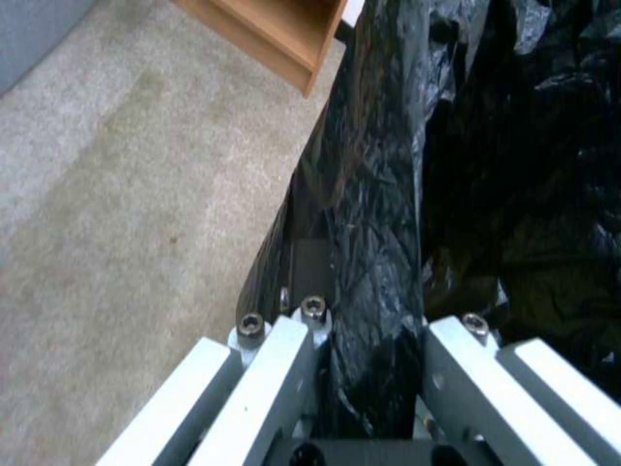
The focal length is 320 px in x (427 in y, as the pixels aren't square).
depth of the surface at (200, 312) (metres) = 0.462
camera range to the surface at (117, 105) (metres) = 0.545
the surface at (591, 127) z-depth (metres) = 0.175
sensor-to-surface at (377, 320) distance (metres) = 0.082
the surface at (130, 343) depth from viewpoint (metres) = 0.408
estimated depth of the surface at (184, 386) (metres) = 0.068
